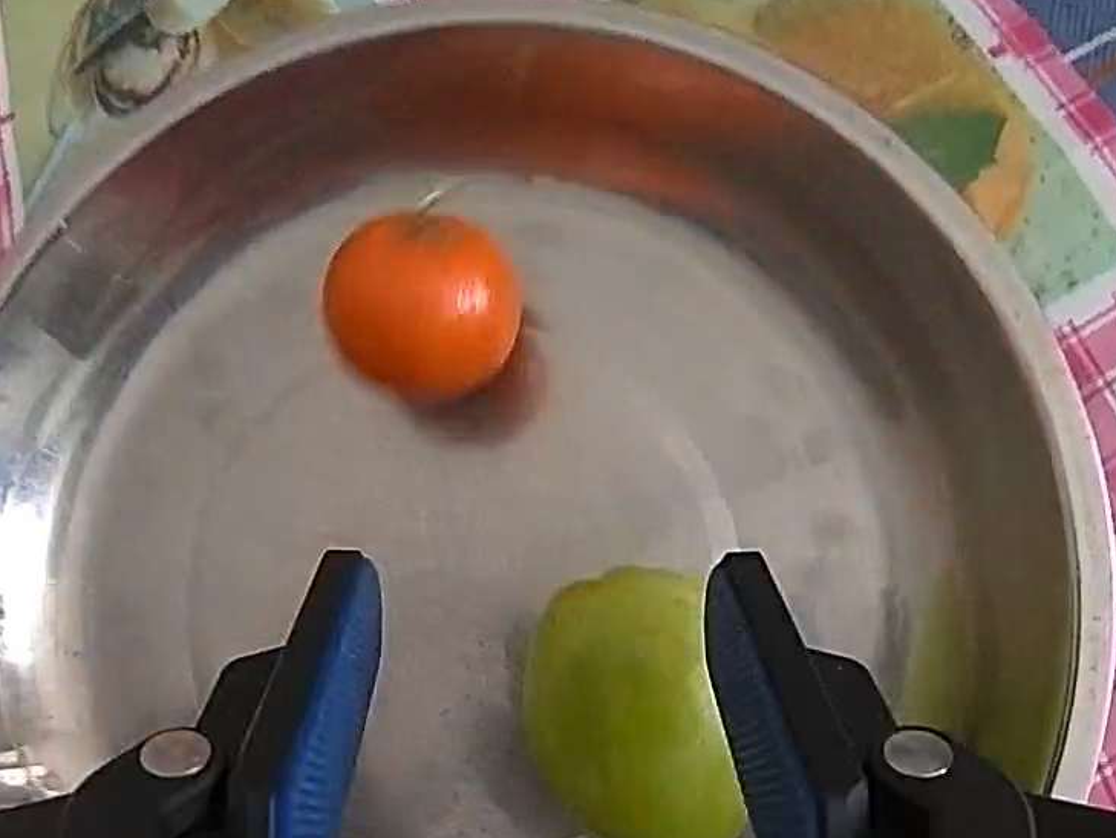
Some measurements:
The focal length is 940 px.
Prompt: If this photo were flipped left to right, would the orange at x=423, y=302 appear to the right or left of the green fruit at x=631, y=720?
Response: right

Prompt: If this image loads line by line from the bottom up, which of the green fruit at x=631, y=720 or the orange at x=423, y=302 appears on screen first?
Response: the green fruit

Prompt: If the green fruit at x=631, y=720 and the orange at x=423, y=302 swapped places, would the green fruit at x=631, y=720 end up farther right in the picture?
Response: no

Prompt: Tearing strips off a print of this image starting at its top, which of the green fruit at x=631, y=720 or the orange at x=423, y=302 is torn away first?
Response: the orange

